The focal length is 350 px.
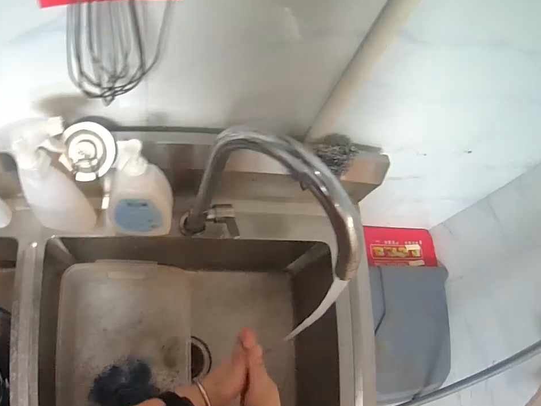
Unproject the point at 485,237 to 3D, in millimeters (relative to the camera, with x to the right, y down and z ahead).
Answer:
(609, 65, 849)

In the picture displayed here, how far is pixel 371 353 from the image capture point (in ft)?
1.853

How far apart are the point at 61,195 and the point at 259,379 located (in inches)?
14.85

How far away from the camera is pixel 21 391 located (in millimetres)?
377

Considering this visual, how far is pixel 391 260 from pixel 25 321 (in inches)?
36.52

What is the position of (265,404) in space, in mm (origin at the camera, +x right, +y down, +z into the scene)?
(2, 241, 376)

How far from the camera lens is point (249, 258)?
2.447 feet

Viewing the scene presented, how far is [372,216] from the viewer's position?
0.941 metres

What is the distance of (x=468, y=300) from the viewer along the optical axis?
87.3cm

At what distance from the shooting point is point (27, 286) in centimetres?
44.7

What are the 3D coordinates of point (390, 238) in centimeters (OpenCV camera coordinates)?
(37.5, 9.8, 104.1)

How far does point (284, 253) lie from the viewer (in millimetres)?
775

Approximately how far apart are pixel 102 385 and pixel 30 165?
486 millimetres

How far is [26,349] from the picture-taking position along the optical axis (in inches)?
16.09

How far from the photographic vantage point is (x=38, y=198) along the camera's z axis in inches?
16.80

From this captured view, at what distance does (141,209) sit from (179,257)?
0.255m
